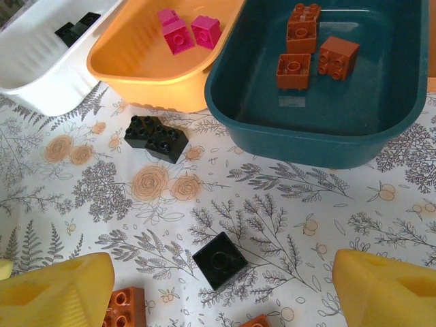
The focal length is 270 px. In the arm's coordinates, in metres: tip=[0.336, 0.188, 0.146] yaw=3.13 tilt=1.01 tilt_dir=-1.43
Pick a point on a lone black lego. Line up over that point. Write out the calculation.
Lone black lego: at (219, 260)
Spot straight below the gripper: (262, 297)
Error right in the image ≈ -0.027 m
Error up in the image ≈ 0.025 m
Image right, in the arm's axes = (cos(yaw), sin(yaw)) = (cos(3.13), sin(3.13)) = (-1.000, 0.012)
Image up, in the arm's axes = (-sin(yaw), cos(yaw)) = (-0.012, -1.000)
Move = error right × image right + error up × image up = -0.027 × (-1.000, 0.012) + 0.025 × (-0.012, -1.000) = (0.027, -0.025) m
Target = tip + move = (0.336, 0.188) + (0.027, -0.025) = (0.363, 0.163) m
Length of the move = √(0.027² + (-0.025)²) = 0.037 m
Lined up already (within 0.02 m)? 0.037 ≥ 0.02, so no
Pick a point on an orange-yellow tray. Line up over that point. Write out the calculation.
Orange-yellow tray: at (136, 61)
Spot straight below the gripper: (262, 297)
Error right in the image ≈ -0.137 m
Error up in the image ≈ 0.287 m
Image right, in the arm's axes = (cos(yaw), sin(yaw)) = (cos(3.13), sin(3.13)) = (-1.000, 0.012)
Image up, in the arm's axes = (-sin(yaw), cos(yaw)) = (-0.012, -1.000)
Move = error right × image right + error up × image up = -0.137 × (-1.000, 0.012) + 0.287 × (-0.012, -1.000) = (0.134, -0.289) m
Target = tip + move = (0.336, 0.188) + (0.134, -0.289) = (0.470, -0.101) m
Length of the move = √(0.134² + (-0.289)²) = 0.319 m
Lined up already (within 0.02 m)? 0.319 ≥ 0.02, so no
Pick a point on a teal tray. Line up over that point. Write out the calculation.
Teal tray: at (313, 136)
Spot straight below the gripper: (262, 297)
Error right in the image ≈ 0.052 m
Error up in the image ≈ 0.092 m
Image right, in the arm's axes = (cos(yaw), sin(yaw)) = (cos(3.13), sin(3.13)) = (-1.000, 0.012)
Image up, in the arm's axes = (-sin(yaw), cos(yaw)) = (-0.012, -1.000)
Move = error right × image right + error up × image up = 0.052 × (-1.000, 0.012) + 0.092 × (-0.012, -1.000) = (-0.053, -0.091) m
Target = tip + move = (0.336, 0.188) + (-0.053, -0.091) = (0.283, 0.097) m
Length of the move = √((-0.053)² + (-0.091)²) = 0.105 m
Lined up already (within 0.02 m)? 0.105 ≥ 0.02, so no
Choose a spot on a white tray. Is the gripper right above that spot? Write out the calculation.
White tray: at (40, 82)
Spot straight below the gripper: (262, 297)
Error right in the image ≈ -0.221 m
Error up in the image ≈ 0.220 m
Image right, in the arm's axes = (cos(yaw), sin(yaw)) = (cos(3.13), sin(3.13)) = (-1.000, 0.012)
Image up, in the arm's axes = (-sin(yaw), cos(yaw)) = (-0.012, -1.000)
Move = error right × image right + error up × image up = -0.221 × (-1.000, 0.012) + 0.220 × (-0.012, -1.000) = (0.218, -0.223) m
Target = tip + move = (0.336, 0.188) + (0.218, -0.223) = (0.554, -0.035) m
Length of the move = √(0.218² + (-0.223)²) = 0.312 m
Lined up (within 0.02 m)? 0.312 ≥ 0.02, so no
